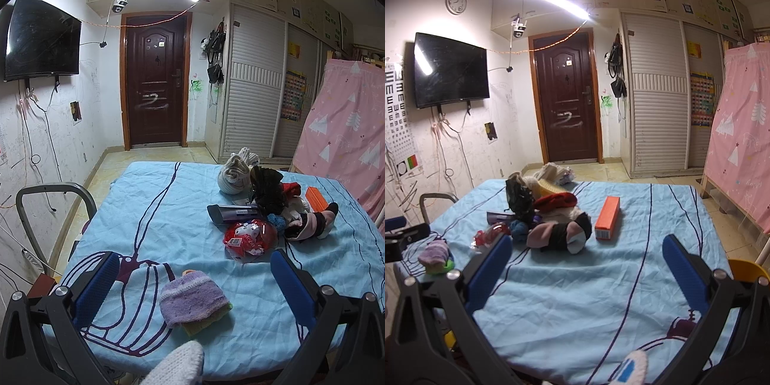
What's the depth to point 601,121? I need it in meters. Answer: 2.42 metres
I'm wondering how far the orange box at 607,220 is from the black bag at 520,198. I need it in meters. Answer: 0.14 metres
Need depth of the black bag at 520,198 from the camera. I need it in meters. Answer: 0.28 metres
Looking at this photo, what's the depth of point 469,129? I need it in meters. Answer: 1.36 metres
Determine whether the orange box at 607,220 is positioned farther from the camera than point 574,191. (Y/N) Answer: N
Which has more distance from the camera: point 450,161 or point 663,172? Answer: point 663,172
